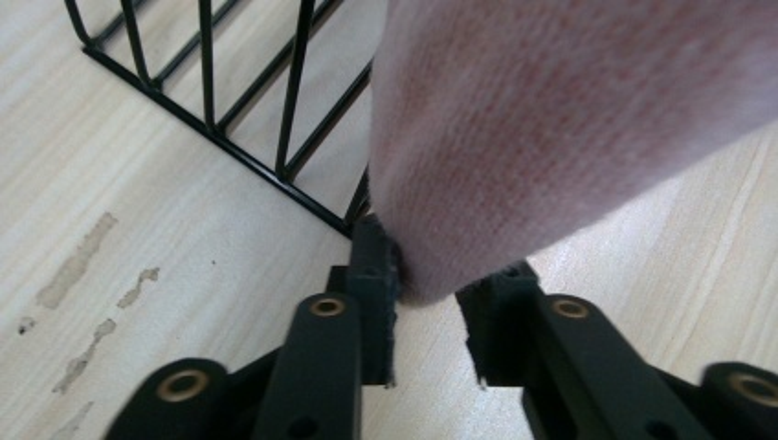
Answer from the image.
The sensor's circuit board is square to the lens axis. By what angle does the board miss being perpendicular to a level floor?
Around 79 deg
